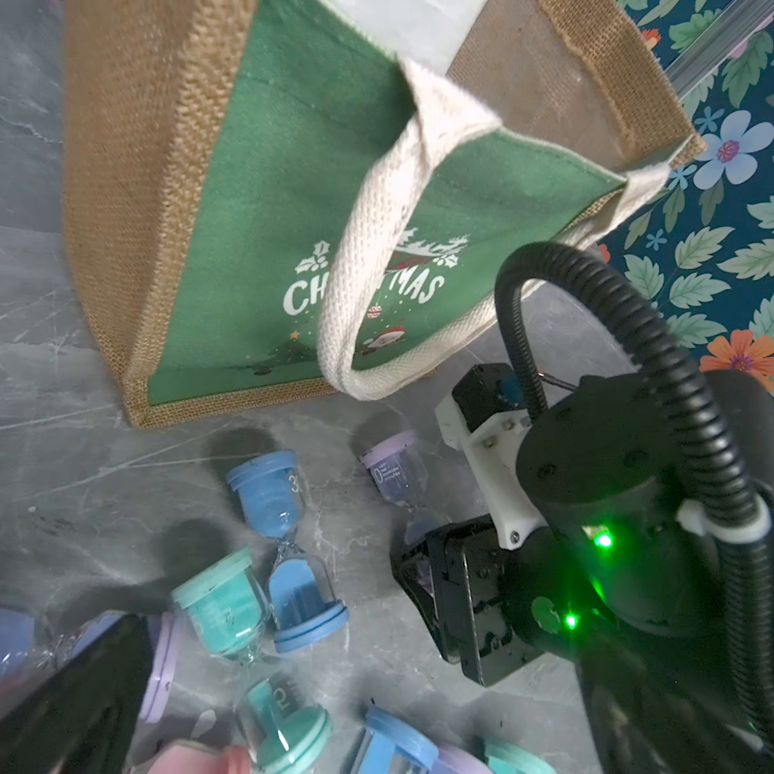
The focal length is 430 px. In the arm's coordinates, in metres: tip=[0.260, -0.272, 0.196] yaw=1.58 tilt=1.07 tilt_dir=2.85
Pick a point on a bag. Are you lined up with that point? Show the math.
Bag: at (306, 191)
Going straight down, the gripper lands at: (220, 647)
Gap right in the image ~ -0.023 m (measured in the arm's xy plane; from this camera angle, the point appears right of the landing spot)
Gap up in the image ~ 0.130 m
Image right, in the arm's axes = (cos(yaw), sin(yaw)) = (cos(1.58), sin(1.58)) = (-0.009, 1.000)
Image up, in the arm's axes = (-sin(yaw), cos(yaw)) = (-1.000, -0.009)
Move = gap right * image right + gap up * image up = -0.023 * (-0.009, 1.000) + 0.130 * (-1.000, -0.009) = (-0.130, -0.024) m
Target = tip + move = (0.260, -0.272) + (-0.130, -0.024) = (0.130, -0.296) m
Length of the move = sqrt((-0.130)**2 + (-0.024)**2) = 0.132 m
Lined up (within 0.02 m)? 0.132 >= 0.02, so no
